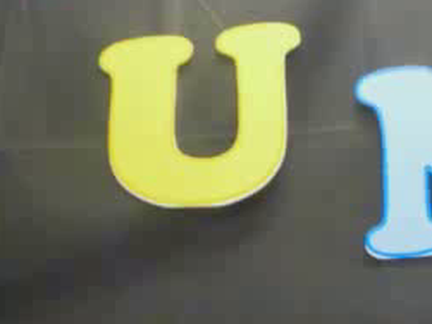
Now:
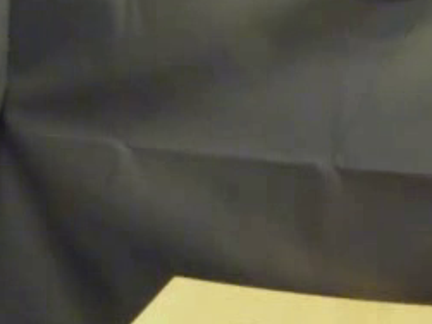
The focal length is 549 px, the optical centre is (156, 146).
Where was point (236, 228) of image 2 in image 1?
out of view
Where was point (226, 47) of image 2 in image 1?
[72, 259]
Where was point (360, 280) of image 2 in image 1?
out of view
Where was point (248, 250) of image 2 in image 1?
out of view
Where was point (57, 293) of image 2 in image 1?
out of view
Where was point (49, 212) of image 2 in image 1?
out of view
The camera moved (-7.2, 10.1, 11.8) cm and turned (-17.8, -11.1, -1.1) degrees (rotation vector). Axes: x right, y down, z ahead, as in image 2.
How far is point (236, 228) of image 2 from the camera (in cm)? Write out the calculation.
In image 1: out of view, so can't triangulate
Depth by eye ≈ 84.6 cm
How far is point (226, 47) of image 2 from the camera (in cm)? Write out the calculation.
In image 1: (72, 259)
Lens distortion: too large to triangulate
Depth by eye ≈ 85.2 cm
